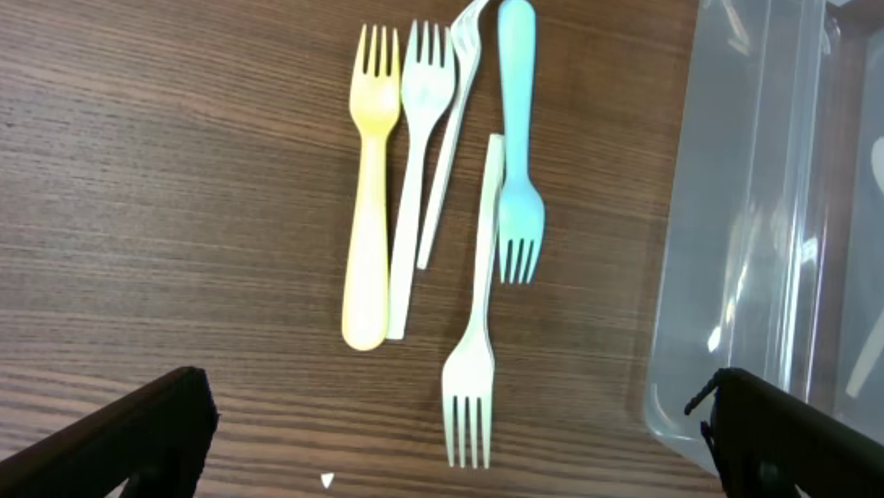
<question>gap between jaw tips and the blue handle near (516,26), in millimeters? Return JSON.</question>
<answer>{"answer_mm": 239}</answer>
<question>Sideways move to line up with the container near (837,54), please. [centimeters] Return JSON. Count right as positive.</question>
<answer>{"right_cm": 26}</answer>
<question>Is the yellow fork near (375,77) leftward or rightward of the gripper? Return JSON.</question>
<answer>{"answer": "left"}</answer>
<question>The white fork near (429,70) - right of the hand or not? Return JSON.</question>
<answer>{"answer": false}</answer>
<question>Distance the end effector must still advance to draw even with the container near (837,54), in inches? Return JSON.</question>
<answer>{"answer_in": 12}</answer>
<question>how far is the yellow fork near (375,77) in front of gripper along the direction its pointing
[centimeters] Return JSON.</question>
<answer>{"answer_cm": 20}</answer>
